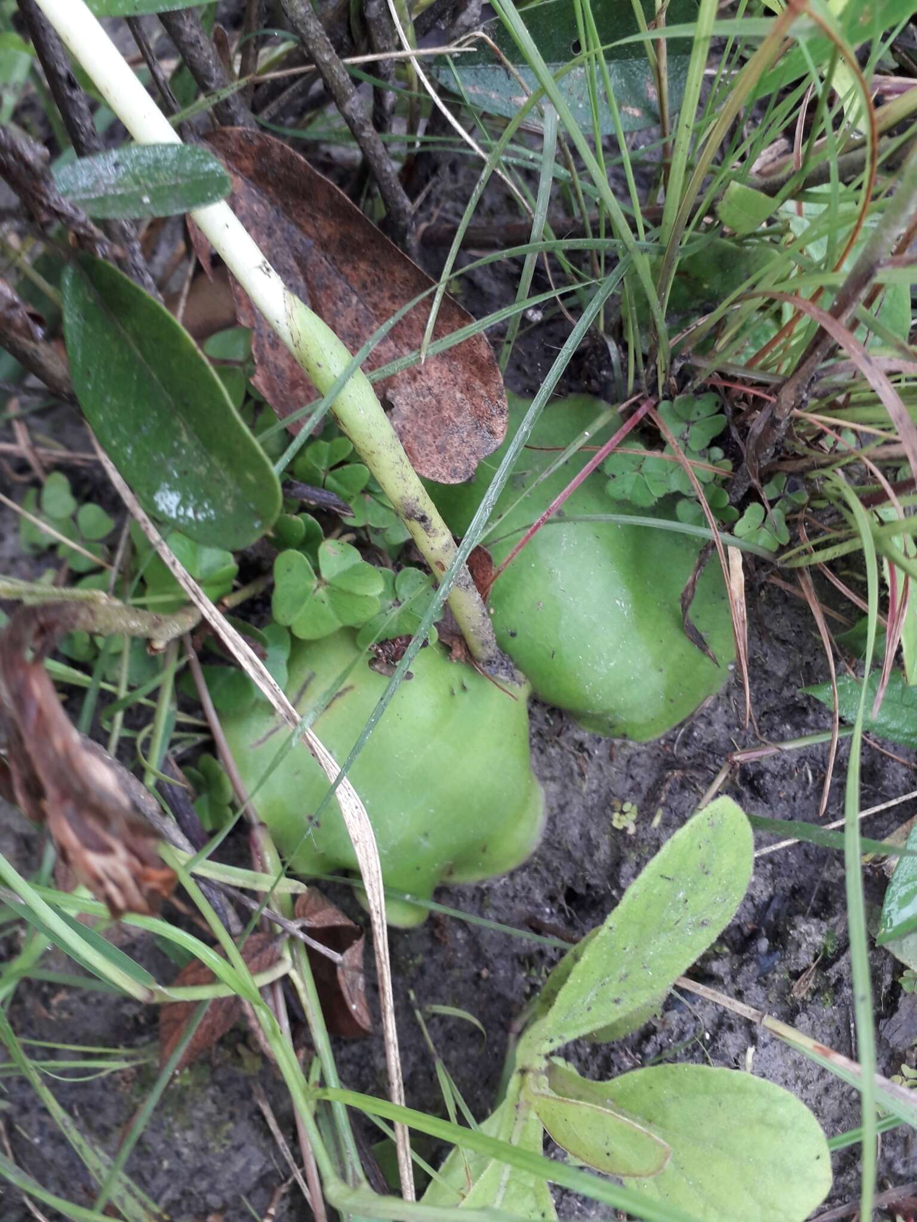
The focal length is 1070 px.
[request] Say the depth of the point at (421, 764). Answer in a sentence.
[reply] The point at (421, 764) sits 16.7 centimetres from the camera.
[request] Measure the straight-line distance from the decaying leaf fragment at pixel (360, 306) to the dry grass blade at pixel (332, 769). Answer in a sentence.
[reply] Going straight from the decaying leaf fragment at pixel (360, 306) to the dry grass blade at pixel (332, 769) covers 6.9 centimetres.
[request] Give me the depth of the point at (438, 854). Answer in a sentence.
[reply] From the viewpoint of this photo, the point at (438, 854) is 17.2 centimetres away.
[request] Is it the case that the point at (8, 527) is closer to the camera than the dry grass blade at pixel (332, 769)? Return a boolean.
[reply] False
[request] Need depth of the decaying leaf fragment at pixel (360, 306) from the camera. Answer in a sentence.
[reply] The depth of the decaying leaf fragment at pixel (360, 306) is 16.0 centimetres.
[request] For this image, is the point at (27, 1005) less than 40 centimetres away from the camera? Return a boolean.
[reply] True
